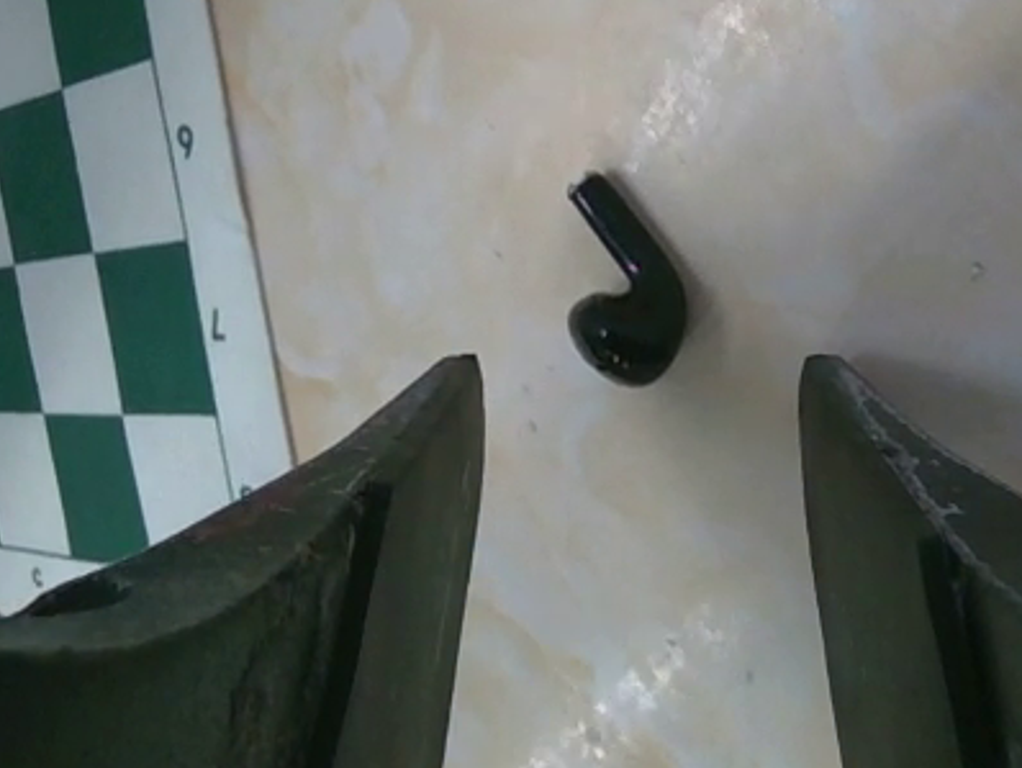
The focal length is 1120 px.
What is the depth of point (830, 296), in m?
0.150
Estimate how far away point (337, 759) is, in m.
0.079
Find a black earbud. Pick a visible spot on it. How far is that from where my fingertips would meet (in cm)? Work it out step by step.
Where the fingertips would meet: at (643, 374), depth ≈ 14.9 cm
Black earbud: at (630, 327), depth ≈ 16.1 cm
Forward = object depth - fingertip depth = 16.1 - 14.9 = 1.2 cm
Right of the fingertips ≈ -0.2 cm
Down from the fingertips ≈ -0.5 cm
Distance = √(forward² + right² + down²) = √(1.2² + (-0.2)² + (-0.5)²) = 1.3 cm
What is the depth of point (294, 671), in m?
0.069
